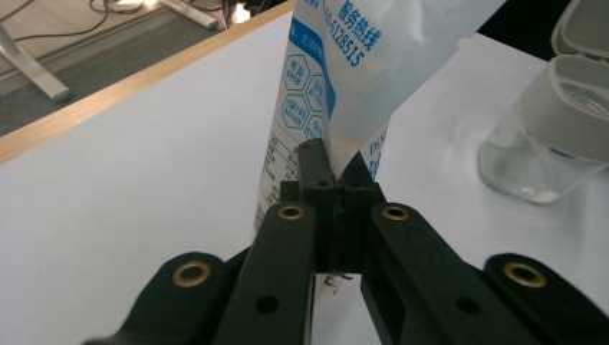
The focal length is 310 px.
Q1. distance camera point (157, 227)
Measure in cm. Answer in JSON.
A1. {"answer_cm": 23.5}

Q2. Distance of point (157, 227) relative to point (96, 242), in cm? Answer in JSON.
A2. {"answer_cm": 4.1}

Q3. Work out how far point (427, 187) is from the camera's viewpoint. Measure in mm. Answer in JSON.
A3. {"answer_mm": 286}

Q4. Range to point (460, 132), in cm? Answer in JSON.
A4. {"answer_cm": 33.6}

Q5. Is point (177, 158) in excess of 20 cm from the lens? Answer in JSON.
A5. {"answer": true}

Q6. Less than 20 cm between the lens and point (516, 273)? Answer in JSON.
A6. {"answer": true}

